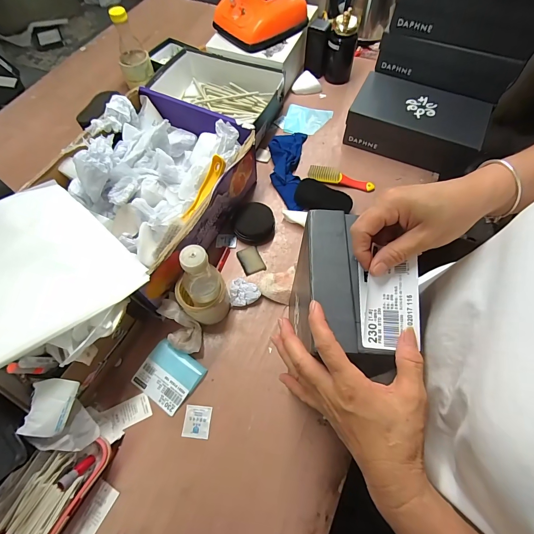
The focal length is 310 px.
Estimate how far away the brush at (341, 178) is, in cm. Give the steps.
Opposite edges: (308, 171), (374, 185)
True span across the view ≈ 16.2 cm
Span in the image = sqrt((374 - 308)^2 + (185 - 171)^2) = 67 px
Depth = focal length * true span / span in the image = 310 * 16.2 / 67 = 75.0 cm
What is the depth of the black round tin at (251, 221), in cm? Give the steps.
Opposite edges: (255, 202), (255, 246)
True span across the view ≈ 9.7 cm
Span in the image = 246 - 202 = 44 px
Depth = focal length * true span / span in the image = 310 * 9.7 / 44 = 68.3 cm
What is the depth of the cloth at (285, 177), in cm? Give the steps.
Opposite edges: (296, 132), (291, 210)
True span across the view ≈ 19.1 cm
Span in the image = sqrt((296 - 291)^2 + (210 - 132)^2) = 78 px
Depth = focal length * true span / span in the image = 310 * 19.1 / 78 = 75.9 cm
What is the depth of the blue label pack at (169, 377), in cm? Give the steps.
Opposite edges: (188, 354), (151, 399)
True span across the view ≈ 10.5 cm
Span in the image = sqrt((188 - 151)^2 + (399 - 354)^2) = 58 px
Depth = focal length * true span / span in the image = 310 * 10.5 / 58 = 56.1 cm
